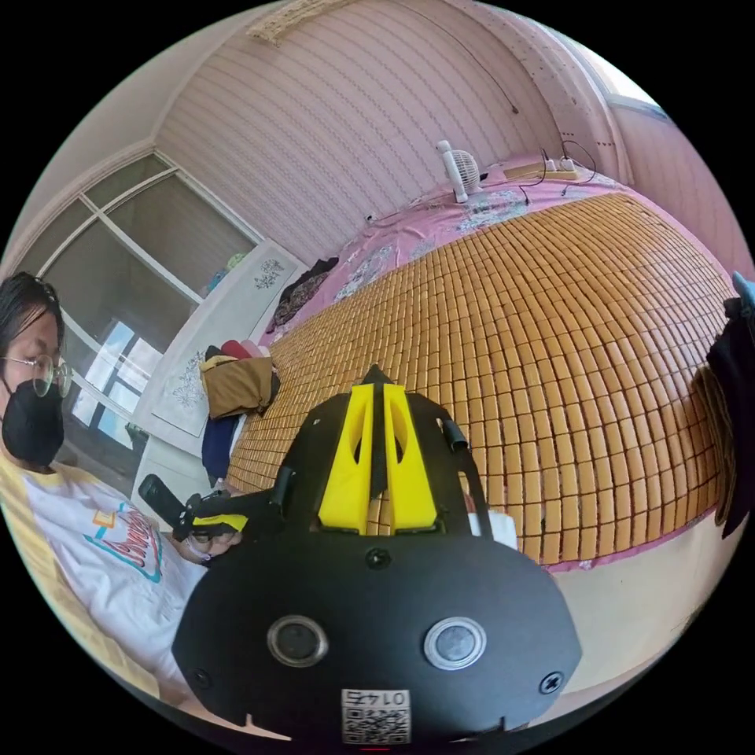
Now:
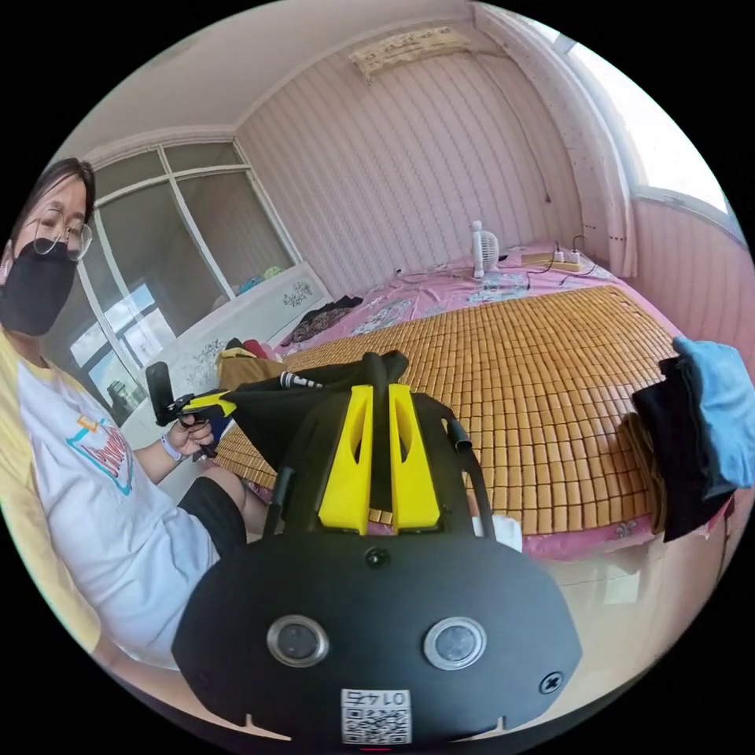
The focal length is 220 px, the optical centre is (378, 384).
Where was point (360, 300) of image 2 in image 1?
[336, 259]
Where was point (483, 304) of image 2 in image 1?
[479, 230]
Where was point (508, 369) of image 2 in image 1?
[542, 309]
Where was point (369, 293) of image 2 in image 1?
[343, 250]
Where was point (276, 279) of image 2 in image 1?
[241, 266]
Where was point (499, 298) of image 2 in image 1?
[496, 219]
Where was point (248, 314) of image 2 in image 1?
[222, 313]
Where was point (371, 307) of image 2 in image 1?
[349, 264]
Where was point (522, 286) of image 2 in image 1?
[519, 202]
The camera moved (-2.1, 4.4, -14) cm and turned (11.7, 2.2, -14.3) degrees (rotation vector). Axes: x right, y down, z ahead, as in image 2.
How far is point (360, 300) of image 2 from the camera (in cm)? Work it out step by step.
Same point in image 1: (336, 259)
Lens distortion: too large to triangulate
Estimated depth ~ 162.9 cm
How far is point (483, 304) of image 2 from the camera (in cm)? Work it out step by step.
Same point in image 1: (479, 230)
Lens distortion: too large to triangulate
Estimated depth ~ 78.3 cm
